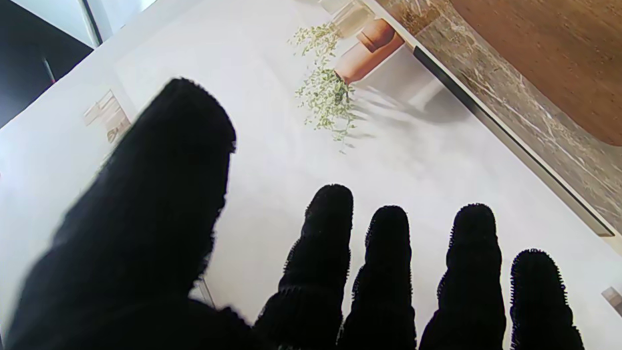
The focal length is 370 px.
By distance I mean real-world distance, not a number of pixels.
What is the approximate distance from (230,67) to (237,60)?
0.085ft

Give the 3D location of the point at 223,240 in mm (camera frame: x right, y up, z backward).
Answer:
(-187, -143, -828)

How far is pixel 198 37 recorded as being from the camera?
1.049 meters

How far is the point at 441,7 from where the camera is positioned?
44.2cm

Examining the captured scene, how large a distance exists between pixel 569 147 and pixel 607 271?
267mm

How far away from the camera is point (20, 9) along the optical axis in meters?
2.998

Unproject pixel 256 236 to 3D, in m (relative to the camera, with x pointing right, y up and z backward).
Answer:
(-0.112, -0.129, -0.797)

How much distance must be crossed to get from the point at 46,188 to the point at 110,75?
0.368m

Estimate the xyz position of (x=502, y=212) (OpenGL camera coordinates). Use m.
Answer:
(0.334, -0.065, -0.602)

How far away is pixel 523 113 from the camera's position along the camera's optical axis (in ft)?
1.455

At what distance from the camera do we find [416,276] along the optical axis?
63.6 centimetres

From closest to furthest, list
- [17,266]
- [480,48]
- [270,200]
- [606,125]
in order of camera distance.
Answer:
[606,125] → [480,48] → [270,200] → [17,266]

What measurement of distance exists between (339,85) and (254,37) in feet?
0.981

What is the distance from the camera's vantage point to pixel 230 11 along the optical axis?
102.6 cm

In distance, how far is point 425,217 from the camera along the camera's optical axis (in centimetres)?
65.8

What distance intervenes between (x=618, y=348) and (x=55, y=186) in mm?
1331

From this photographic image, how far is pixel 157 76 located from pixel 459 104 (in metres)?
0.828

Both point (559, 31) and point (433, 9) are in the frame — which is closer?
point (559, 31)

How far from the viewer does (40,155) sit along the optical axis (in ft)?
3.853

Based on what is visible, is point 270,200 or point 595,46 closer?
point 595,46

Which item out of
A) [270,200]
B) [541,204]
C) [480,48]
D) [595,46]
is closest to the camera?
[595,46]

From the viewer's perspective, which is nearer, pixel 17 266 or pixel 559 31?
pixel 559 31

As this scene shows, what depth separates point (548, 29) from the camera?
0.875 ft
